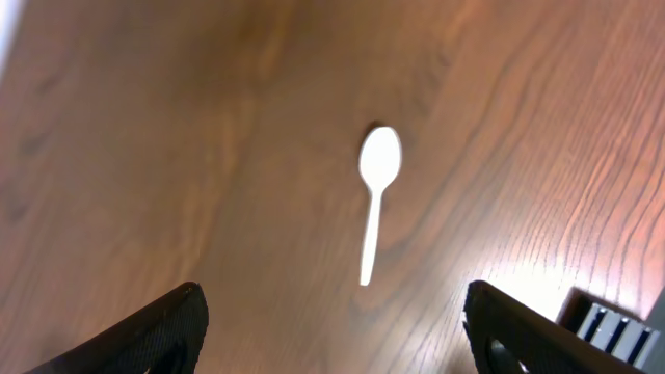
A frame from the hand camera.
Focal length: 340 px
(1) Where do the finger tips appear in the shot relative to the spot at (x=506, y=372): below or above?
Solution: above
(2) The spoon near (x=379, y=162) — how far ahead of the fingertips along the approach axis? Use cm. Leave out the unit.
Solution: 26.2
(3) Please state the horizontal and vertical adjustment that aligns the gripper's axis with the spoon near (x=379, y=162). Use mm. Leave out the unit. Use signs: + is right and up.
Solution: 51, -54
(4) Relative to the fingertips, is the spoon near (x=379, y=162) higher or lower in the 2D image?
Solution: higher
